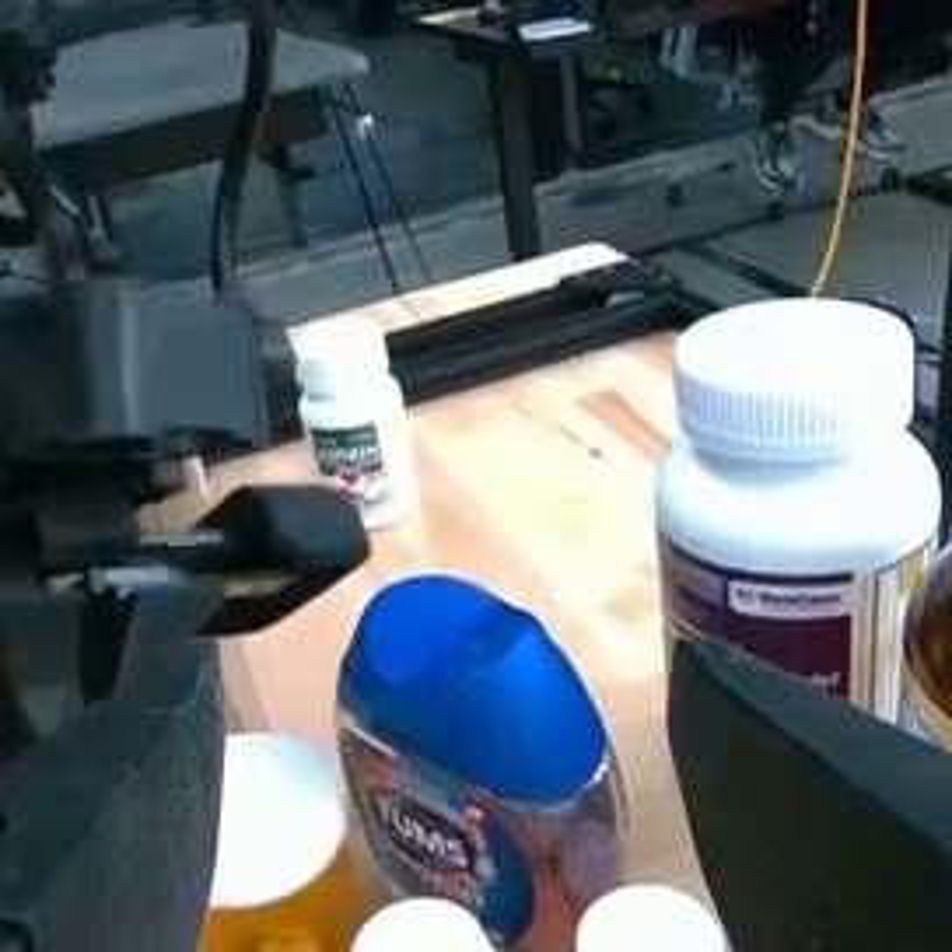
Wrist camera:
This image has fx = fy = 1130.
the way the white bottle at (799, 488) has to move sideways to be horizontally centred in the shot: left.
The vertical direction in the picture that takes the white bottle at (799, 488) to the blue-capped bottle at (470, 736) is down.
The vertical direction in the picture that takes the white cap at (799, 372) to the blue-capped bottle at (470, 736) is down.
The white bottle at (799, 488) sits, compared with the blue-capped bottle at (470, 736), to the right in the photo.
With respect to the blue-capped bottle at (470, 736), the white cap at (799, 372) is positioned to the right in the frame.
